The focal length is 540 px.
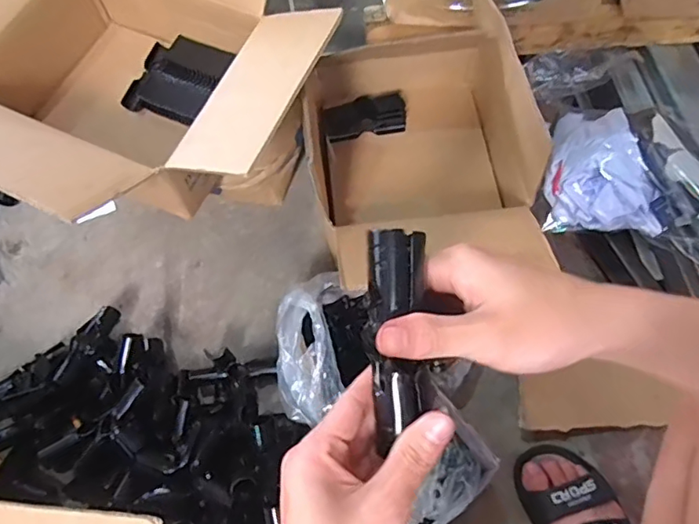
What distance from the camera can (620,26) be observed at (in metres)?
0.872

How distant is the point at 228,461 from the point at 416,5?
27.31 inches

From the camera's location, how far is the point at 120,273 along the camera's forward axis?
2.891 ft

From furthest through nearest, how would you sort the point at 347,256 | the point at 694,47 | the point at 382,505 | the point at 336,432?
the point at 694,47, the point at 347,256, the point at 336,432, the point at 382,505

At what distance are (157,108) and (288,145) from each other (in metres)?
0.201

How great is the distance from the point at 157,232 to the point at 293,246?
0.230m

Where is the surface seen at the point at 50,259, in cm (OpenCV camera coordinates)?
(-49.0, -0.5, 89.7)

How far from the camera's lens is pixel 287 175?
891 millimetres

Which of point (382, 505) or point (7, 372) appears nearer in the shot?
point (382, 505)

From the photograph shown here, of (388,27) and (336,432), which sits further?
(388,27)

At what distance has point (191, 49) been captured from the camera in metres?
0.870

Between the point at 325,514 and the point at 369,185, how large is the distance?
2.185 ft

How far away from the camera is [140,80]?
84.4 cm

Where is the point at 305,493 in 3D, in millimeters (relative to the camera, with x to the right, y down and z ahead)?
(-22, 117, 277)

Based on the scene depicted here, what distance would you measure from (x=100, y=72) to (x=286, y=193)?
13.70 inches

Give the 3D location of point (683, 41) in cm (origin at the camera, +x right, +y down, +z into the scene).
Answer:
(56.1, -37.1, 90.3)

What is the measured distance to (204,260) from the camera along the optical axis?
87.4 cm

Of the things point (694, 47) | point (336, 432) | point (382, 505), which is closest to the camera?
point (382, 505)

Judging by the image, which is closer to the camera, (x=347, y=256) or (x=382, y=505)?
(x=382, y=505)

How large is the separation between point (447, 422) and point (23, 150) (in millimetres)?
581

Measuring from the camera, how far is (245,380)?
784mm

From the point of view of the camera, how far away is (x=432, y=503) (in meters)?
0.702

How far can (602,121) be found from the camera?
31.25 inches
